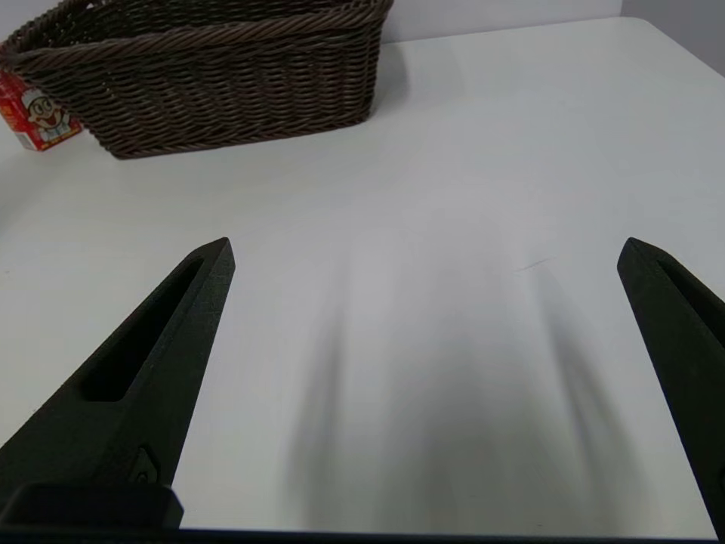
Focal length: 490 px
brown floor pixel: Not in frame.
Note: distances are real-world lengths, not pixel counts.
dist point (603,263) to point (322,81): 9.5 inches.
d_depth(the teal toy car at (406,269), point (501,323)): Not in frame.
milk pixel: (29,113)
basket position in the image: (197,84)
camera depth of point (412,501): 7.1 inches.
